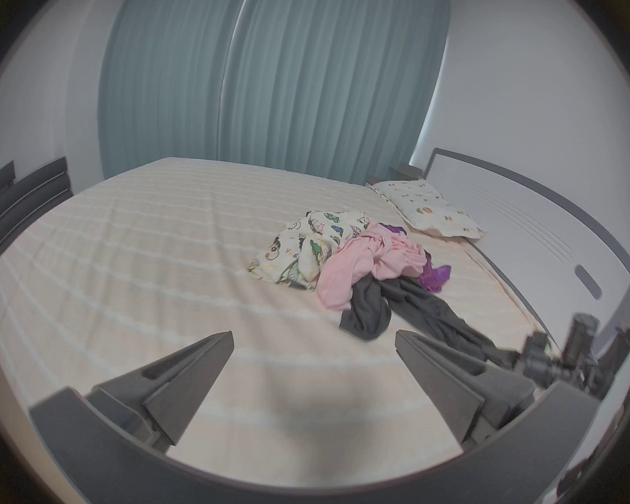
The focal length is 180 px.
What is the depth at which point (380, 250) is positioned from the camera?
0.320 m

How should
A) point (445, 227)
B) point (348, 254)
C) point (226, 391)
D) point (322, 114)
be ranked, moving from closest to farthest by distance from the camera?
1. point (226, 391)
2. point (348, 254)
3. point (445, 227)
4. point (322, 114)

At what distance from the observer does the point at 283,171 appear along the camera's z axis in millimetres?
1099

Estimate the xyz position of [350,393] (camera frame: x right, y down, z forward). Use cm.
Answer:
(4.8, 18.7, 19.4)

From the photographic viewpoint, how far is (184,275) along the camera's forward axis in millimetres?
278

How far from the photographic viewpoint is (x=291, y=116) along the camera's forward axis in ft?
3.852

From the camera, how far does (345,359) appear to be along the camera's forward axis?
234mm

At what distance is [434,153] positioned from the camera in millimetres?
1049

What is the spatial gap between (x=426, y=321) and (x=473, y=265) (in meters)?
0.559

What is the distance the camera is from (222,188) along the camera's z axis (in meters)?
0.643

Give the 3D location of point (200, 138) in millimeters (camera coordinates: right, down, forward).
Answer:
(-985, -978, 1193)

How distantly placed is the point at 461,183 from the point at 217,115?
1830 millimetres

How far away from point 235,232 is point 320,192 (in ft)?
1.792

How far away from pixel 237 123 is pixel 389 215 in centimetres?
136.1

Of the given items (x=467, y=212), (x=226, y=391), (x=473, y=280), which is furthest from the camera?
(x=467, y=212)

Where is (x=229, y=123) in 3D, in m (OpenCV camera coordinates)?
(-0.692, -1.047, 1.154)

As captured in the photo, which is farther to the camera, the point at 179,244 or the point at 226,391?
the point at 179,244

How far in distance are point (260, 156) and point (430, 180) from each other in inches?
53.53

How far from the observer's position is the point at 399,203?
0.881m

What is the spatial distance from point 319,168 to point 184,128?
1.278 meters

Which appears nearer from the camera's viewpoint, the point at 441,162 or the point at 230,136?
the point at 441,162

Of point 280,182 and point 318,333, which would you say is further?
point 280,182

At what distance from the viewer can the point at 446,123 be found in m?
0.931
